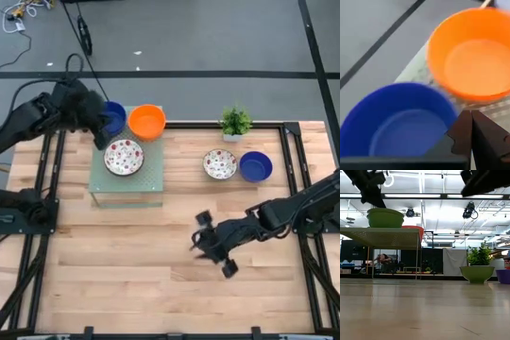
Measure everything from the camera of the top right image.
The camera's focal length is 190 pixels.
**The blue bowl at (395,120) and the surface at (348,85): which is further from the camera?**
the surface at (348,85)

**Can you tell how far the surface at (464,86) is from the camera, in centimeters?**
~23.4 centimeters

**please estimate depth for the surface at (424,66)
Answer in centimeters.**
~28.3 centimeters

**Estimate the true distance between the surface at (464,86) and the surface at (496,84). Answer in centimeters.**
~4.0 centimeters

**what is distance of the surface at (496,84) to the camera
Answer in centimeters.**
~22.6 centimeters

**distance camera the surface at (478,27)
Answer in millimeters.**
~248 millimeters

